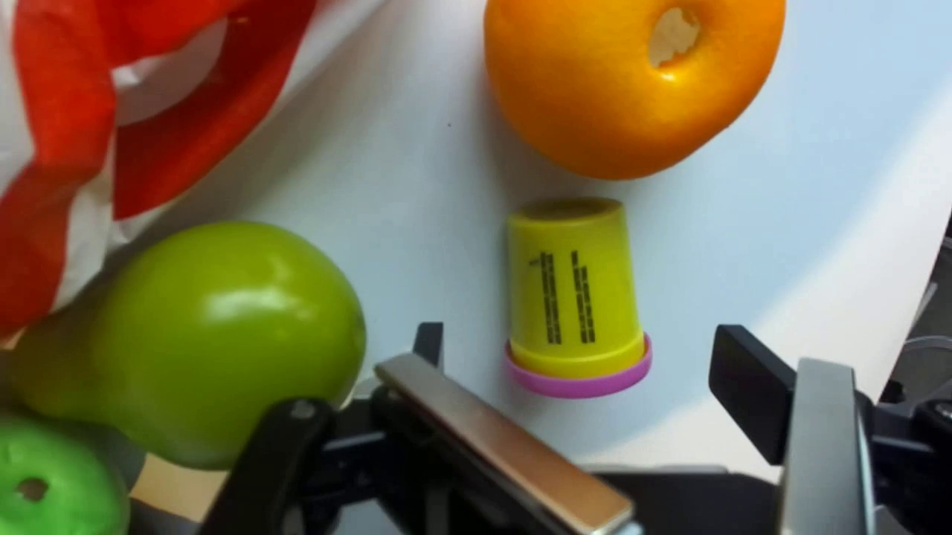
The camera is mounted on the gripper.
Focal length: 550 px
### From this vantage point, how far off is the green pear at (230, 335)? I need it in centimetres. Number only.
13.2

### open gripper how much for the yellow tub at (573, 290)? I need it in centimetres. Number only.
4.2

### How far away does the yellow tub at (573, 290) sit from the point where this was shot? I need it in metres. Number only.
0.171

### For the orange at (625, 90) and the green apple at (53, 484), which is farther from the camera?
green apple

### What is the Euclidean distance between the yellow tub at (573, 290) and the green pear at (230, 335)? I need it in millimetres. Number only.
98

